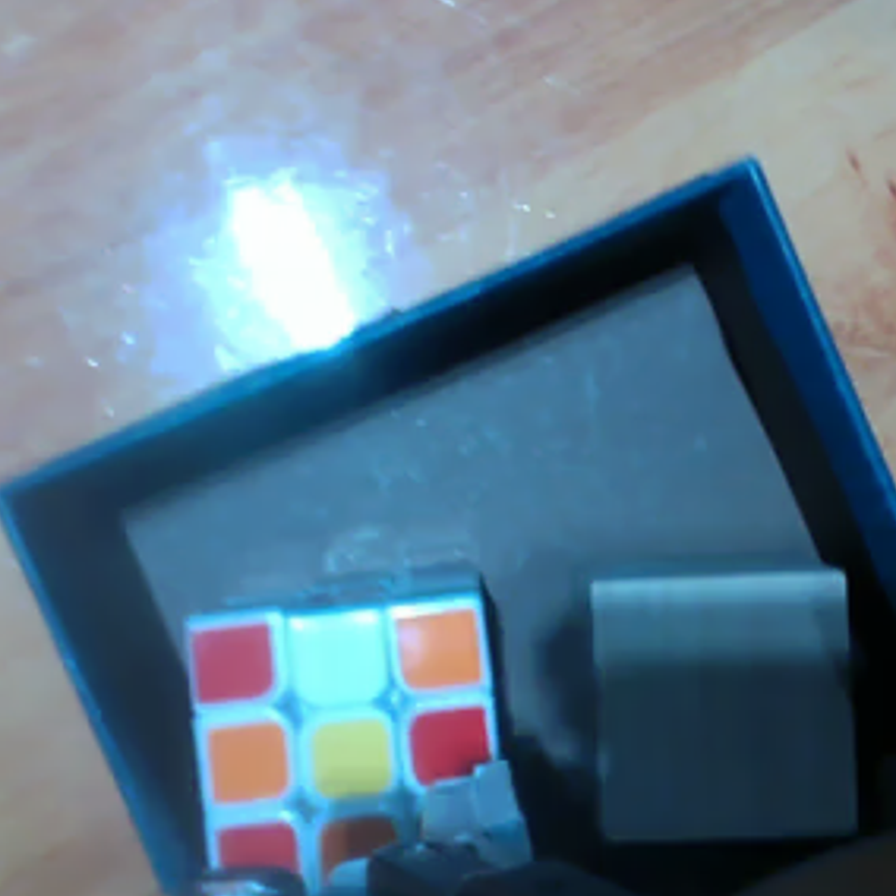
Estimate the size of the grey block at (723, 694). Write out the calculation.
True size ≈ 4.7 cm
Edge pixels: (718, 576), (730, 837)
Apparent size = √((730 - 718)² + (837 - 576)²) = 261 px
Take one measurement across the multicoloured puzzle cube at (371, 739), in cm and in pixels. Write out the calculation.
True size ≈ 5.3 cm
Edge pixels: (200, 757), (498, 727)
Apparent size = √((498 - 200)² + (757 - 727)²) = 300 px
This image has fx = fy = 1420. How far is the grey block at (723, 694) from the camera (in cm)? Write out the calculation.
Distance = focal length · true size / apparent size = 1420 · 4.7 / 261 = 25.6 cm
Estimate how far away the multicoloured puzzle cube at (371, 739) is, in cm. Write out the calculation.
Distance = focal length · true size / apparent size = 1420 · 5.3 / 300 = 25.1 cm
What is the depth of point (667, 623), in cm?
26.0
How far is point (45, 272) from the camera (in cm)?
31.6
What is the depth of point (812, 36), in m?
0.321
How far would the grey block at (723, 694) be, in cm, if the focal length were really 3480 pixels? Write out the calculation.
Distance = focal length · true size / apparent size = 3480 · 4.7 / 261 = 62.7 cm
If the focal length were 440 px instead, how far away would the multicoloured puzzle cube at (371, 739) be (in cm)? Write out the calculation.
Distance = focal length · true size / apparent size = 440 · 5.3 / 300 = 7.8 cm
